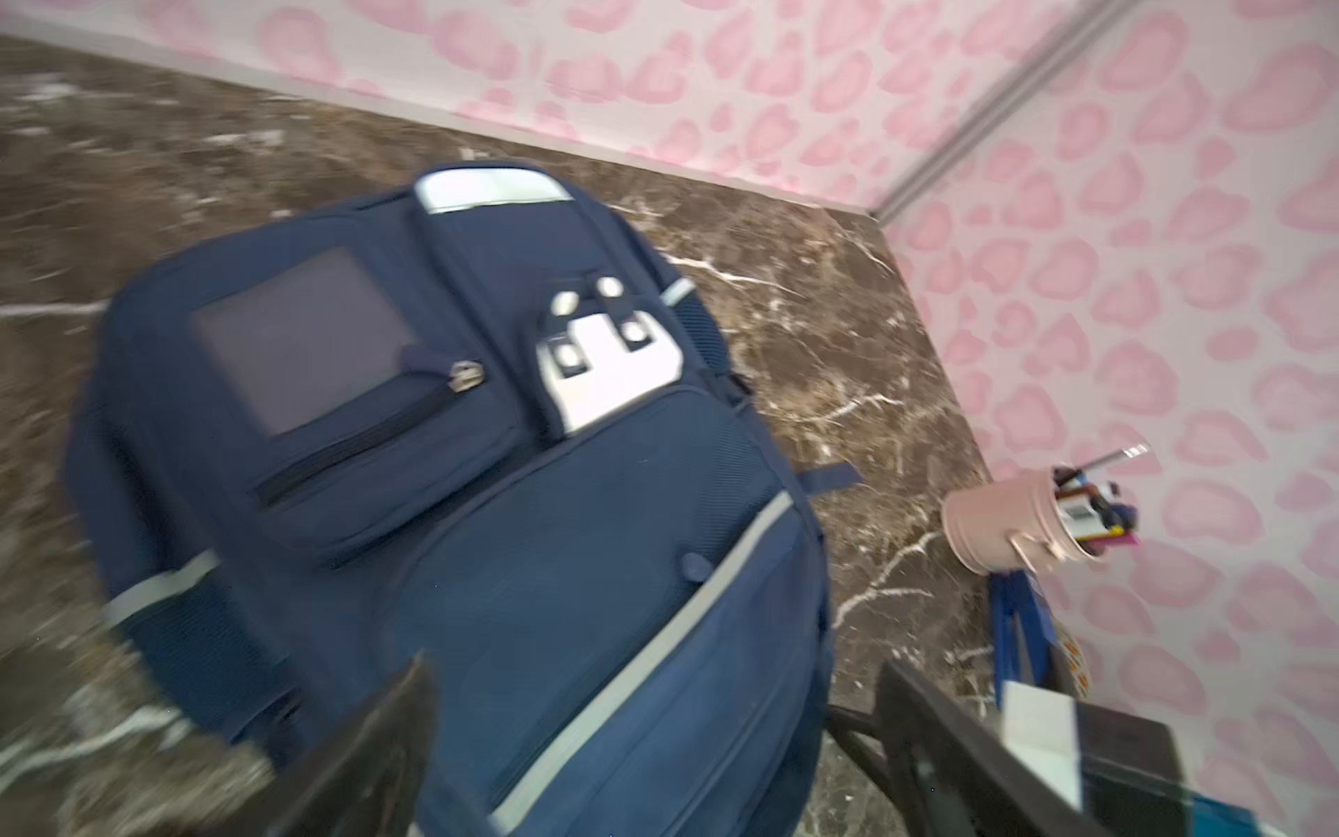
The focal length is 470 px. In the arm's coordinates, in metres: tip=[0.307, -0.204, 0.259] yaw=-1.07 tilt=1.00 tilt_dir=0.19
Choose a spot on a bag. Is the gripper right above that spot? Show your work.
Bag: pixel (508, 508)
Going straight down, the gripper lands at: (508, 680)
Offset right in the picture ≈ -0.010 m
Offset up in the picture ≈ 0.071 m
Picture right, in the arm's axes = (cos(yaw), sin(yaw)) = (cos(-1.07), sin(-1.07)) = (0.480, -0.877)
Picture up, in the arm's axes = (-sin(yaw), cos(yaw)) = (0.877, 0.480)
Move = offset right * picture right + offset up * picture up = -0.010 * (0.480, -0.877) + 0.071 * (0.877, 0.480) = (0.057, 0.043) m
Goal = tip + move = (0.307, -0.204) + (0.057, 0.043) = (0.364, -0.161) m
Length of the move = sqrt(0.057^2 + 0.043^2) = 0.071 m
Lined up (within 0.02 m)? 0.071 >= 0.02, so no
